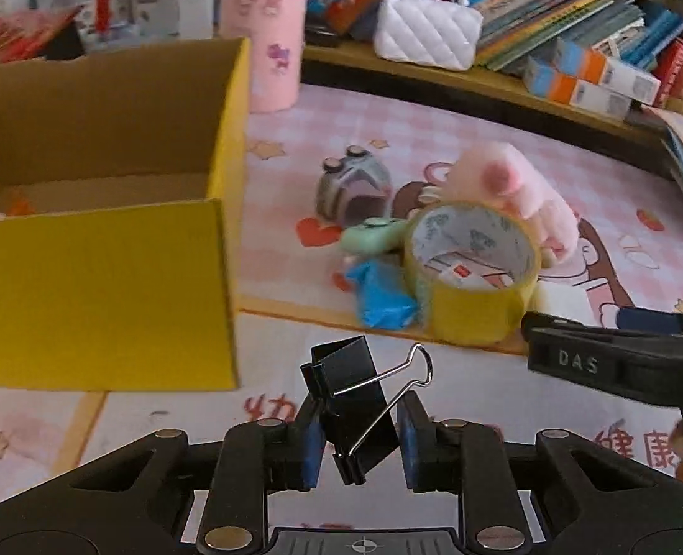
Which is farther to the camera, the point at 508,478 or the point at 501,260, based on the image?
the point at 501,260

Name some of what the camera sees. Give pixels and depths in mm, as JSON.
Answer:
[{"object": "black binder clip", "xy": [359, 403], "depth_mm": 125}, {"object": "open yellow cardboard box", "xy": [55, 297], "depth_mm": 167}]

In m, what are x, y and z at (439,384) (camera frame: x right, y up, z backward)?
(0.054, -0.059, -0.248)

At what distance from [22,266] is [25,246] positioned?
1.2 cm

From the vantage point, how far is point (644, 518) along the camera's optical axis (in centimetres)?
5.4

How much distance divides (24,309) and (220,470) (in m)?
0.15

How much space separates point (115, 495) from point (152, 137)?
0.33 m

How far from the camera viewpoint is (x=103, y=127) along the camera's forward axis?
319 millimetres

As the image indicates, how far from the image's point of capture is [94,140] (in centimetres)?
32.6

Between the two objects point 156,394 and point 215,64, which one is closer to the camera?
point 156,394

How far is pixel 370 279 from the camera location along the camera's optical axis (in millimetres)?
268

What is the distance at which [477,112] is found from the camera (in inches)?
21.71

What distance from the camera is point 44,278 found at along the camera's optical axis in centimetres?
16.0

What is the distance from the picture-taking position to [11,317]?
17.1cm

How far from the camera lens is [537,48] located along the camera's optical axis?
524 mm

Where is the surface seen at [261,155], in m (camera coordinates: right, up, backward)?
(-0.072, 0.108, -0.399)

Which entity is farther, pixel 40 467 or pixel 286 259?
pixel 286 259

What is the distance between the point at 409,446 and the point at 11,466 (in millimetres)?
206
